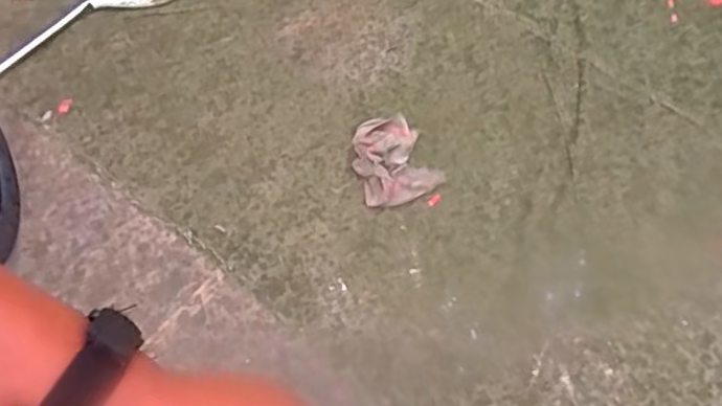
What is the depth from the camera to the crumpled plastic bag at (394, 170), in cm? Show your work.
Edge pixels: (376, 118), (407, 202)
Real span parallel to the image plane ≈ 17.7 cm
Span in the image = sqrt((407 - 376)^2 + (202 - 118)^2) = 90 px
Focal length ≈ 650 px
Depth = focal length * real span / span in the image = 650 * 17.7 / 90 = 127.8 cm
